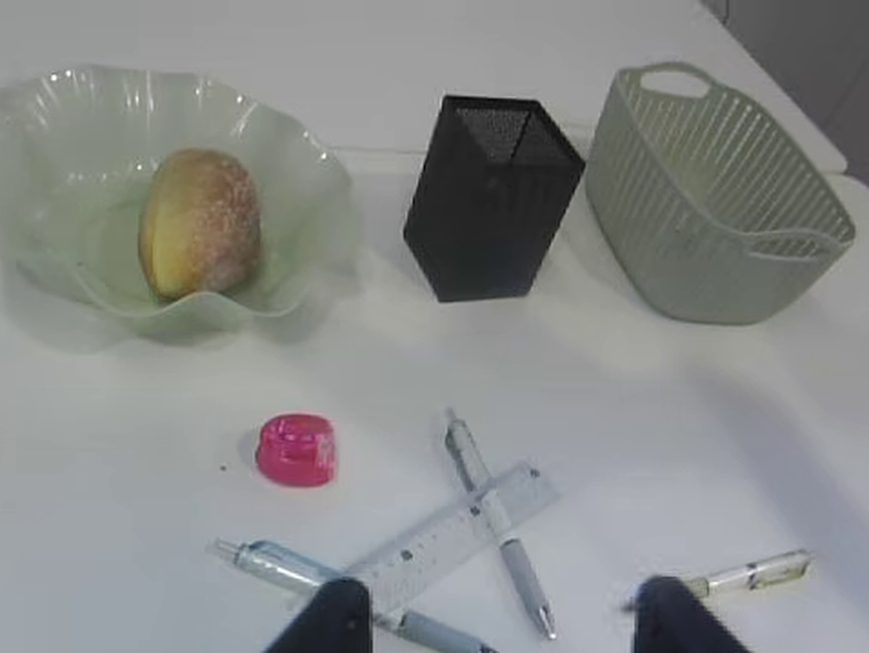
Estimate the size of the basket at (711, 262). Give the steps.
Actual span ≈ 21.5 cm
Opposite edges: (610, 92), (789, 302)
Span in pixels = √((789 - 610)² + (302 - 92)²) = 276 px
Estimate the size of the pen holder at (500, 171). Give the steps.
Actual span ≈ 13.4 cm
Opposite edges: (462, 300), (523, 101)
Span in pixels = √((523 - 462)² + (300 - 101)²) = 208 px
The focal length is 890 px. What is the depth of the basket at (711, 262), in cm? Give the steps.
Distance = focal length · actual span / span in pixels = 890 · 21.5 / 276 = 69.3 cm
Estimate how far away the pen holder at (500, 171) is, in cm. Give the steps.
Distance = focal length · actual span / span in pixels = 890 · 13.4 / 208 = 57.3 cm
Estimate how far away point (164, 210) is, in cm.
48.5
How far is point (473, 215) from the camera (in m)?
0.55
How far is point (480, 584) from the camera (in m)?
0.46
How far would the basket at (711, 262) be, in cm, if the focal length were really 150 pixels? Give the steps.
Distance = focal length · actual span / span in pixels = 150 · 21.5 / 276 = 11.7 cm
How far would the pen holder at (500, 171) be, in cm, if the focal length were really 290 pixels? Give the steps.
Distance = focal length · actual span / span in pixels = 290 · 13.4 / 208 = 18.7 cm
